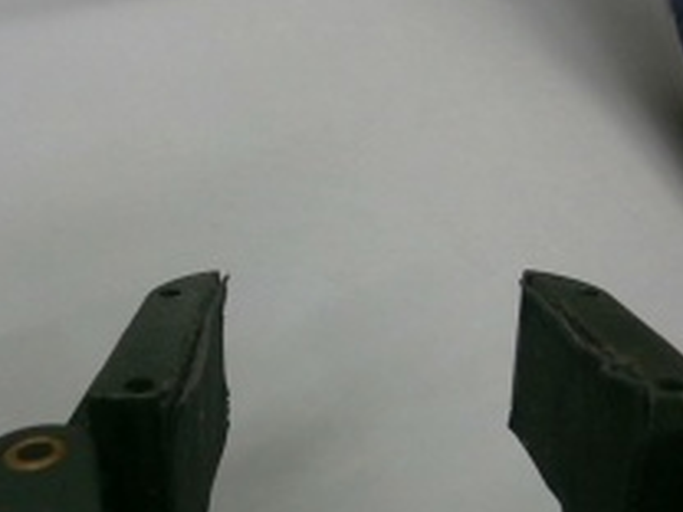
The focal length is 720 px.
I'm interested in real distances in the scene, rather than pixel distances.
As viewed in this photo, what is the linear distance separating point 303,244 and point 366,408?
44 millimetres

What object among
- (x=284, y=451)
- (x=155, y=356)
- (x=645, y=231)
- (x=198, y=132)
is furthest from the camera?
(x=645, y=231)

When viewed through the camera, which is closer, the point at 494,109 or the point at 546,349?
the point at 546,349

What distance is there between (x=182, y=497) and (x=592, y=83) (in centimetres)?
22.1

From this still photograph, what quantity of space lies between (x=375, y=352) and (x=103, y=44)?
11.3cm

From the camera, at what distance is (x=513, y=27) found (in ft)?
0.841

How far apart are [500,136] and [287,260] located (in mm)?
87

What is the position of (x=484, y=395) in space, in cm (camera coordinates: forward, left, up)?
(16.4, -3.3, -3.2)

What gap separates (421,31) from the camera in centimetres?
24.0

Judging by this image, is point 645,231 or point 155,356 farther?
point 645,231

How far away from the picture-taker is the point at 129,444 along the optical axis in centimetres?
7.0

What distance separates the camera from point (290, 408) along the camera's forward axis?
0.486 feet

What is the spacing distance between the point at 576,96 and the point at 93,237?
6.55 inches

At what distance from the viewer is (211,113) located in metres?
0.191

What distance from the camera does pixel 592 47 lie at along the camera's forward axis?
0.865ft

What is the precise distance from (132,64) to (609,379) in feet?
0.520

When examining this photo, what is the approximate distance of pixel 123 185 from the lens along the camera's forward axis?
0.554ft

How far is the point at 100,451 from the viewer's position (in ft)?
0.230

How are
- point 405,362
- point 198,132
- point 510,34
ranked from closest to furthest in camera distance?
point 405,362
point 198,132
point 510,34

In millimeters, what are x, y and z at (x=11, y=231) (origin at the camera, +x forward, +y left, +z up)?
(154, 72, 5)

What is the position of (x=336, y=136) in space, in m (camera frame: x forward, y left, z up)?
(0.199, 0.002, 0.033)

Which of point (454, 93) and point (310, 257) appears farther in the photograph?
point (454, 93)

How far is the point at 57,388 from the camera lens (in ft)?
0.448
